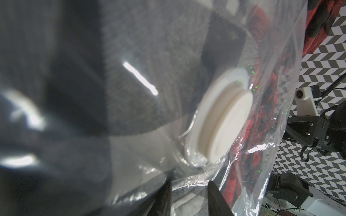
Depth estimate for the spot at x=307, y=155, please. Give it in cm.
About 53.5 cm from the camera.

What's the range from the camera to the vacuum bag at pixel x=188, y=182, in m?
Close to 0.106 m.

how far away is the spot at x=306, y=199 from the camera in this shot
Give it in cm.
Close to 33.5 cm.

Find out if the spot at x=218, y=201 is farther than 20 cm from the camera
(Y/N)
N

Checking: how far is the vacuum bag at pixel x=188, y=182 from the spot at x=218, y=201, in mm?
~41 mm

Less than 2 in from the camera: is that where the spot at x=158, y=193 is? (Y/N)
N

